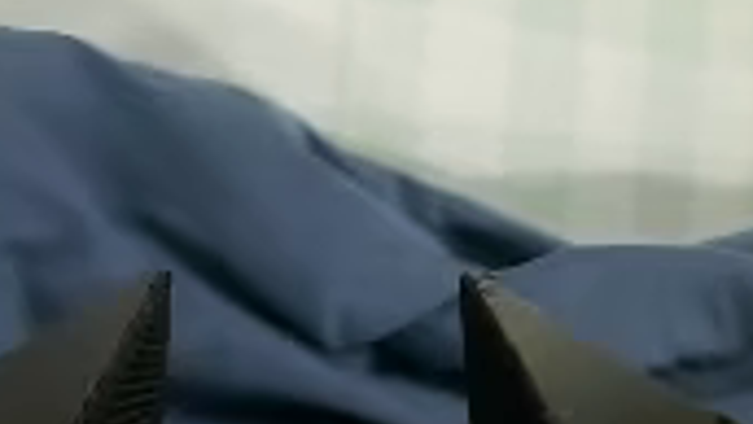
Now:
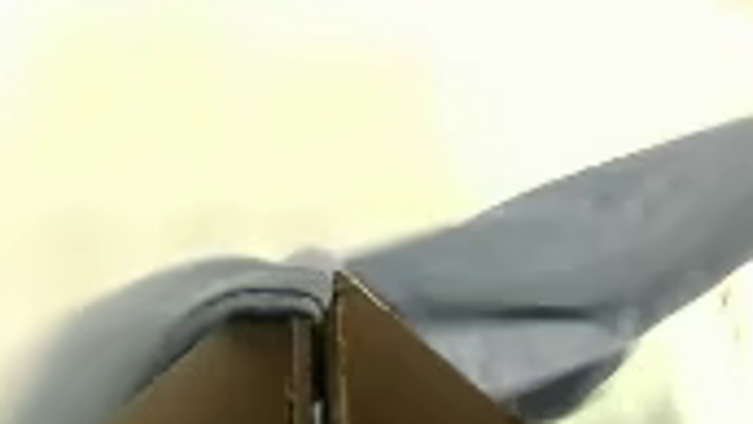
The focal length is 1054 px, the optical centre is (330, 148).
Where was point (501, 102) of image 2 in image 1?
out of view
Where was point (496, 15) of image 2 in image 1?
out of view
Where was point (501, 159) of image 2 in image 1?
out of view
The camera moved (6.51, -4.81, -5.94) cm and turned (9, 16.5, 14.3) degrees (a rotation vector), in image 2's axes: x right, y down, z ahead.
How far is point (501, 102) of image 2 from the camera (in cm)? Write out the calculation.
Same point in image 1: out of view, so can't triangulate
Estimated depth ~ 75.0 cm
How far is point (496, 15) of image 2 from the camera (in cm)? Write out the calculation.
Same point in image 1: out of view, so can't triangulate
Estimated depth ~ 76.4 cm
